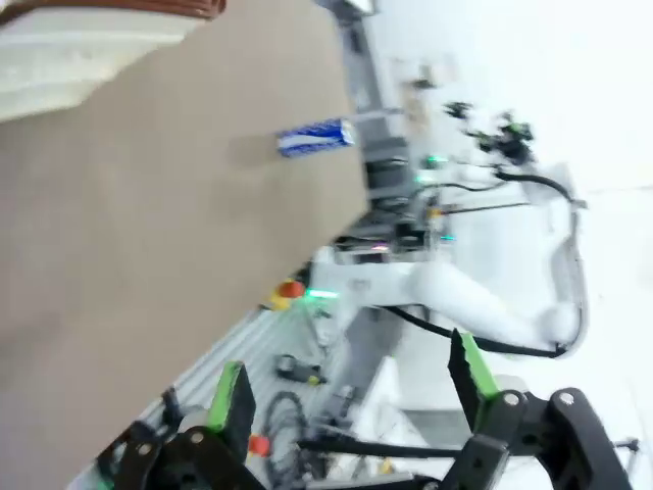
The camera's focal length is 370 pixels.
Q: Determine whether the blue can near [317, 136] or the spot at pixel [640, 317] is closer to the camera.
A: The blue can near [317, 136]
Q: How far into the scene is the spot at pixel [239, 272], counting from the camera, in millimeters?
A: Approx. 542 mm
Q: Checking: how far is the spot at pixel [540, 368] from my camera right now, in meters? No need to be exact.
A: Approx. 2.92 m
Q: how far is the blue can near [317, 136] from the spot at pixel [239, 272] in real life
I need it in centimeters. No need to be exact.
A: Approx. 27 cm
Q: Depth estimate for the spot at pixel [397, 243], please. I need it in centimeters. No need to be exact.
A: Approx. 291 cm
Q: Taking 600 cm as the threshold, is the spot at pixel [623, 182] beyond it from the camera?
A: No
